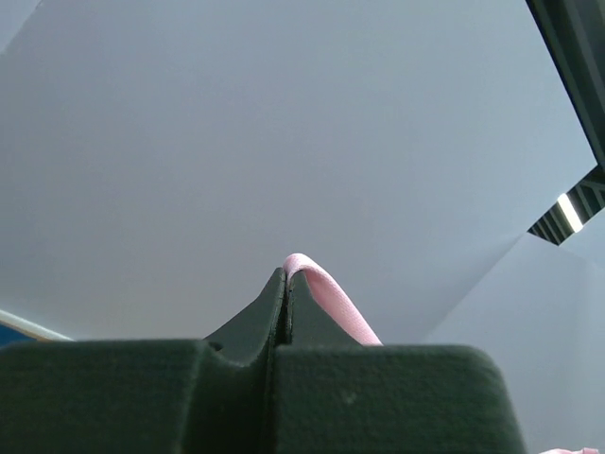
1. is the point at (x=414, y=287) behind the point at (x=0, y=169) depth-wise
yes
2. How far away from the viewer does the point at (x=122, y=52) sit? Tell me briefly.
The camera depth at the point at (x=122, y=52) is 24.6 in.
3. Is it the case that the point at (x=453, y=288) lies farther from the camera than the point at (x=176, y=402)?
yes
